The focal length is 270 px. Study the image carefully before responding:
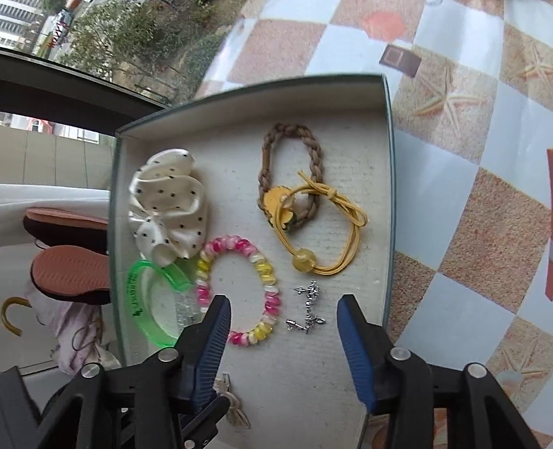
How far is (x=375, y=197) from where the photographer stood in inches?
5.72

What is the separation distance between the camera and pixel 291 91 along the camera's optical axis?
0.14 metres

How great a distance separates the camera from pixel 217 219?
187mm

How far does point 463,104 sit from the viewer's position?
0.12 metres

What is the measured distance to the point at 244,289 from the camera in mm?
177

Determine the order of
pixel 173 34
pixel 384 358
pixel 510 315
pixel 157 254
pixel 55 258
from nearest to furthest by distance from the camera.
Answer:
1. pixel 384 358
2. pixel 510 315
3. pixel 157 254
4. pixel 55 258
5. pixel 173 34

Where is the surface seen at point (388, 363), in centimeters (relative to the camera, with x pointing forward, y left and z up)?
(7.0, -3.4, -4.2)

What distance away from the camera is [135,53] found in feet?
7.98

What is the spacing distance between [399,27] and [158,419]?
23.4 cm

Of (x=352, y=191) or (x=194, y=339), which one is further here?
(x=352, y=191)

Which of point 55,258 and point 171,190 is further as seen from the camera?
point 55,258

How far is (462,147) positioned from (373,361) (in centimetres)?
12.9

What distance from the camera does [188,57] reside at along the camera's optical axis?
1.85 metres

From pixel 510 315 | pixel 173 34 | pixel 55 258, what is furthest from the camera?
pixel 173 34

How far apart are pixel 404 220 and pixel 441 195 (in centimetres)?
2.7

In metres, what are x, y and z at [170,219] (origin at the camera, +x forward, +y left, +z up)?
(0.167, 0.069, 0.004)

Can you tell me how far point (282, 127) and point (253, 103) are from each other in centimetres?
2.4

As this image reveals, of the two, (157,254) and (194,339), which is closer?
(194,339)

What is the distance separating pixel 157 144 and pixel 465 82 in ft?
0.79

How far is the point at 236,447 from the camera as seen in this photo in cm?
18.5

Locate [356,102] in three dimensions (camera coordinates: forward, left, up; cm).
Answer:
(13.7, -4.4, 6.9)

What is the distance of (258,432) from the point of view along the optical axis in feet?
0.57

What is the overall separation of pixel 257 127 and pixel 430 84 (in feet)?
0.39
